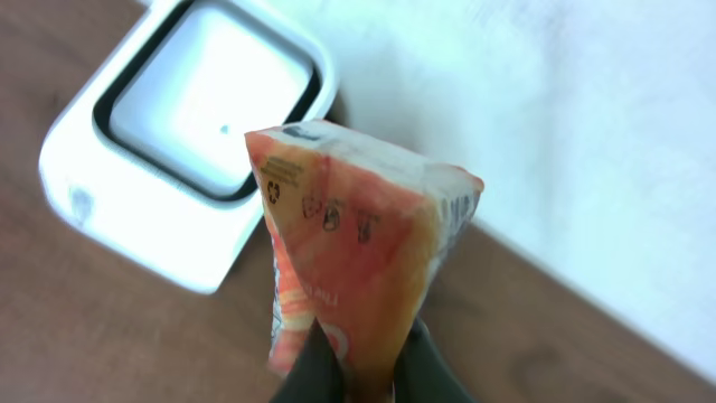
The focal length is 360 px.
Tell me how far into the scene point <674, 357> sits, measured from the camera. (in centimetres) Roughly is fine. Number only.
34
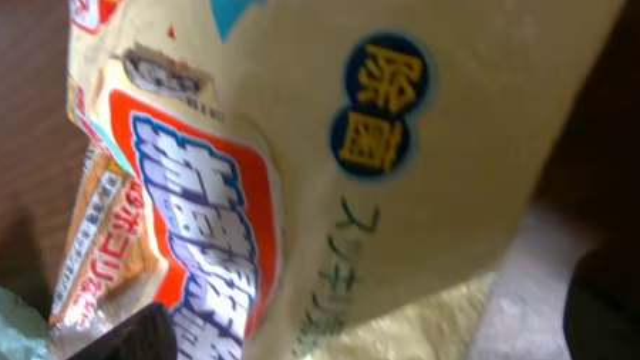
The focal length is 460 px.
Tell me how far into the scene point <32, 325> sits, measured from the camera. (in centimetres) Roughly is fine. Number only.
22
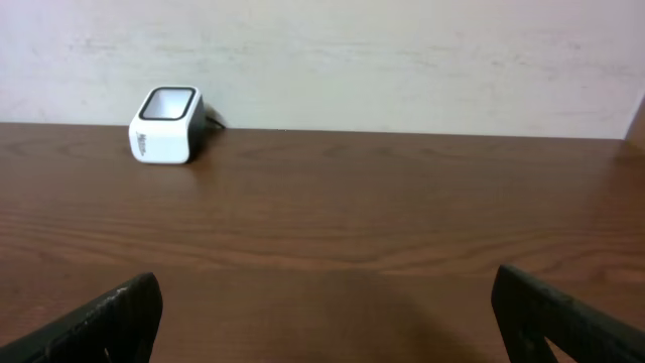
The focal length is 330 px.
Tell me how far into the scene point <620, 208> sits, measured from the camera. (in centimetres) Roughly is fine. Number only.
42
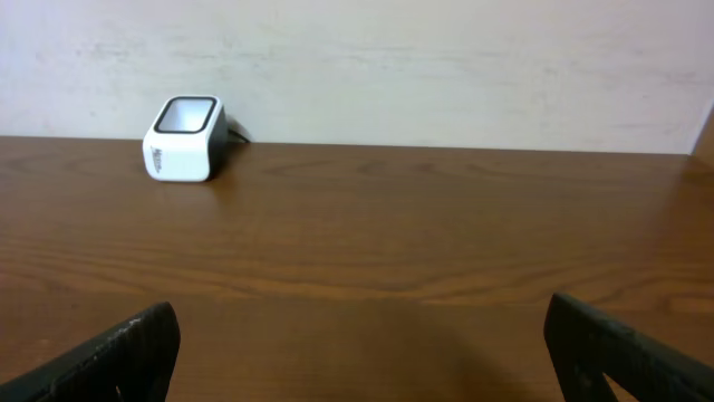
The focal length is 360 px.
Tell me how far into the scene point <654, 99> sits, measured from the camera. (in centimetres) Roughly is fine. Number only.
55
